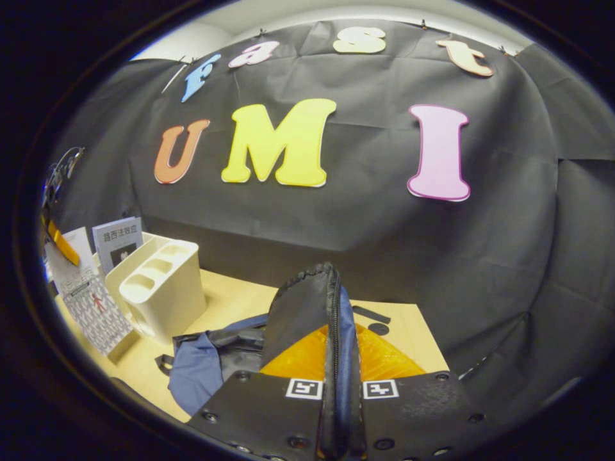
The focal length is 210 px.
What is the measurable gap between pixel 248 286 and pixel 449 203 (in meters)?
0.65

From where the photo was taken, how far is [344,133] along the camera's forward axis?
1.659 ft

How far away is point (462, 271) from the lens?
0.46 meters

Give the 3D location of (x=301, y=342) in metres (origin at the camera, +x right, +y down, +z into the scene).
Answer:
(-0.006, 0.075, 0.109)

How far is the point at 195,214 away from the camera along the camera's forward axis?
67.9cm

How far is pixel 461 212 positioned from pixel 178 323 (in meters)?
0.73

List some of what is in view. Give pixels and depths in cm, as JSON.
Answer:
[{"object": "schoolbag", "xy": [311, 314], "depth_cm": 15.1}]

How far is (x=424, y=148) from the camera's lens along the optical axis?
0.42 meters

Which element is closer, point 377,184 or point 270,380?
point 270,380

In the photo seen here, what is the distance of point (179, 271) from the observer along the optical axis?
37.1 cm

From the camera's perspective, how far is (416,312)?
1.690ft

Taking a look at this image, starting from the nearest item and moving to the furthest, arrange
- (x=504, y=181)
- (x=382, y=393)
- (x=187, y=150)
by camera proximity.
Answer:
(x=382, y=393) → (x=504, y=181) → (x=187, y=150)

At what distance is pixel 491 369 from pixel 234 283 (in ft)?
3.33

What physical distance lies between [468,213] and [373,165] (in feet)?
0.93

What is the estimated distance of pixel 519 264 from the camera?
13.91 inches

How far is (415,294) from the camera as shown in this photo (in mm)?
532

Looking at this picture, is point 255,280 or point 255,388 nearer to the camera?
point 255,388

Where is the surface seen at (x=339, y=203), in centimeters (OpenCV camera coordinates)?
(8.1, -8.0, 53.0)
